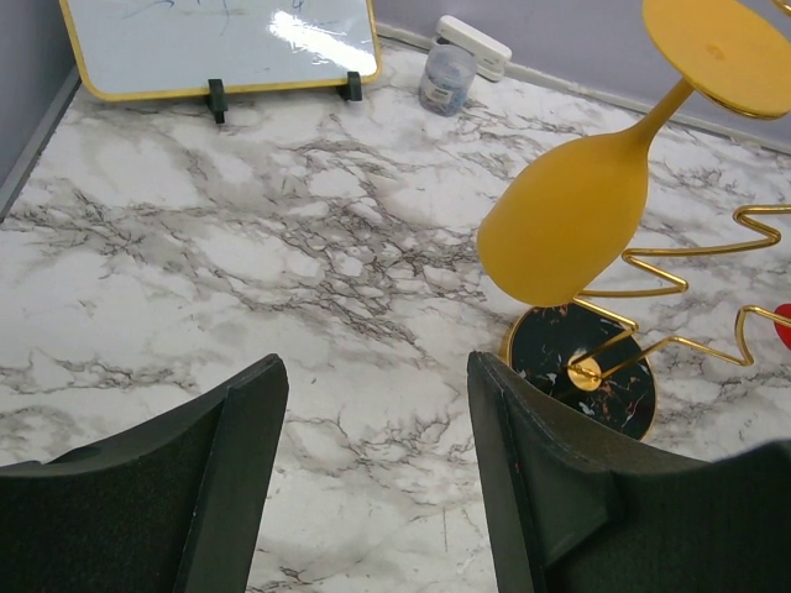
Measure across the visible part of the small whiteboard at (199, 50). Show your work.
Real size ≈ 29.5 cm
Edges: (74, 50), (378, 50)
Size in the image = 378 - 74 = 304 px
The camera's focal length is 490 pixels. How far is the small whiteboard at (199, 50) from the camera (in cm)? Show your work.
Distance from the camera = focal length · real size / size in the image = 490 · 29.5 / 304 = 47.5 cm
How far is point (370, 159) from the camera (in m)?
0.524
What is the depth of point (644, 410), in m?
0.441
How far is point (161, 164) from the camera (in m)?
0.457
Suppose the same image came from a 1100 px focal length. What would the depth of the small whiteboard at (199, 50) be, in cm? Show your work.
Distance from the camera = focal length · real size / size in the image = 1100 · 29.5 / 304 = 106.7 cm
